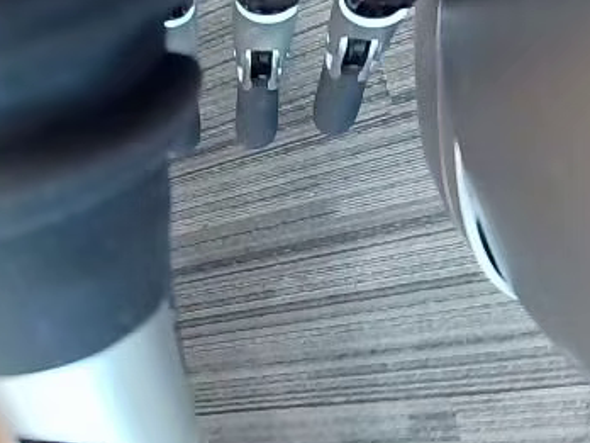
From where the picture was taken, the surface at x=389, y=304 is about 23.3 in away.
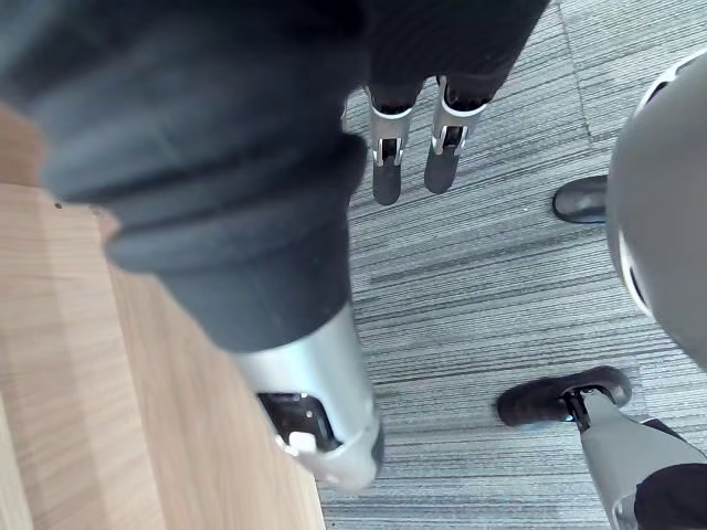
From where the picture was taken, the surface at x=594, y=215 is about 18.8 in away.
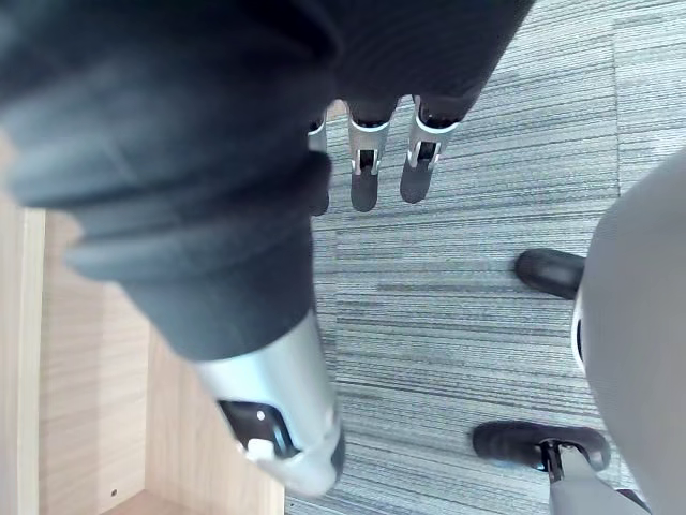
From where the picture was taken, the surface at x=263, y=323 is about 2.1 in away.
